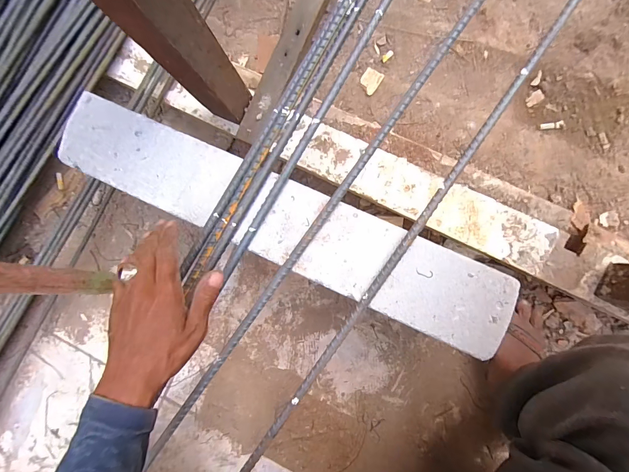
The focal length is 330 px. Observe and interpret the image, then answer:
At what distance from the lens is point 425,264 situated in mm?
374

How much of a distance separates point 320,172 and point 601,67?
526mm

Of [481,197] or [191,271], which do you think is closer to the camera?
[191,271]

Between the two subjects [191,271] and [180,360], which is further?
[191,271]

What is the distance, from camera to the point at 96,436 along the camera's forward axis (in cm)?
25.8

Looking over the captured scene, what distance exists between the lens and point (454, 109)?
1.924 feet

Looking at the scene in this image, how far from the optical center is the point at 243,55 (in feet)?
2.04

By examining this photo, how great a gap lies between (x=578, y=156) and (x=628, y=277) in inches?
9.03

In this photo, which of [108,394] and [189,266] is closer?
[108,394]

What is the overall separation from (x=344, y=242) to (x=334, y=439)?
0.40m

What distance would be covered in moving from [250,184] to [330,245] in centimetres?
12.0

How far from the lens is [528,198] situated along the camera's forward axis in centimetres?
50.2

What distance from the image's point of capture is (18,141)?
0.56 meters

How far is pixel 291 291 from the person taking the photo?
0.58 metres

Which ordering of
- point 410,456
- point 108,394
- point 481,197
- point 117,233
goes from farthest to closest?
1. point 117,233
2. point 410,456
3. point 481,197
4. point 108,394

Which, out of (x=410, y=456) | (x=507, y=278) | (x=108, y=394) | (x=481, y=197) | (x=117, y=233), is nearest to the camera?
(x=108, y=394)

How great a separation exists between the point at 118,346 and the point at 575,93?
77.2 cm

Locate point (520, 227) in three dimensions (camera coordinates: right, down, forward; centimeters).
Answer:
(31.3, -1.2, 49.4)

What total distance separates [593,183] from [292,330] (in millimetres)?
572

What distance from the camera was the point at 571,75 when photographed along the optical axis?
22.43 inches

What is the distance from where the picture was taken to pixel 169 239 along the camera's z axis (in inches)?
13.18

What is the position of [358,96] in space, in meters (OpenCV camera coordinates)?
(0.082, -0.256, 0.598)

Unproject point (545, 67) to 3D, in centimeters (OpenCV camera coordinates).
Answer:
(40.6, -29.6, 57.3)
